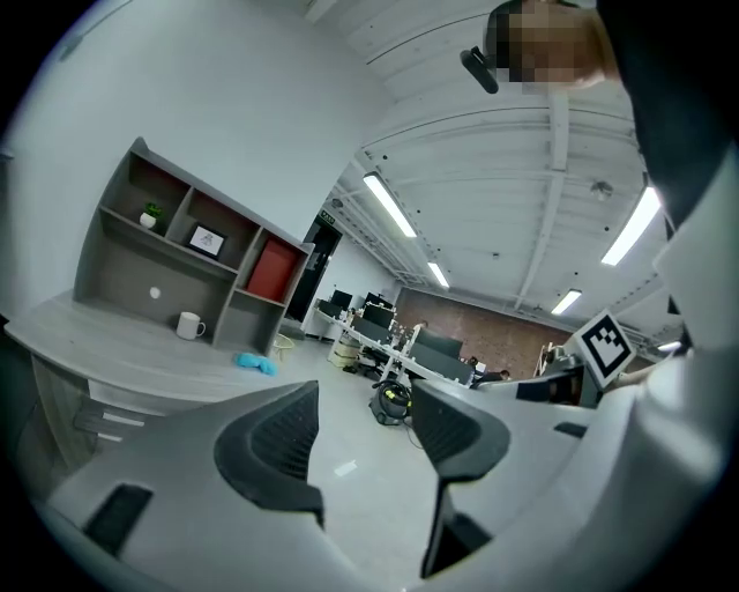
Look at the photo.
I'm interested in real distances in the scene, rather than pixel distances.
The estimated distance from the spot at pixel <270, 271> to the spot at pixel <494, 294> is 4.99 m.
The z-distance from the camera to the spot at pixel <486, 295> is 4.24 m.
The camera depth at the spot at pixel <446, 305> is 4.95 m.
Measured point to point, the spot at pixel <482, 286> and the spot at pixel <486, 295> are 0.48 m apart.
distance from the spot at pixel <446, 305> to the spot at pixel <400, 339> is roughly 2.98 m
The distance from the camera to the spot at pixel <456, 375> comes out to 1.84 m.
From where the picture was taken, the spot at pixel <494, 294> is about 4.01 m away.
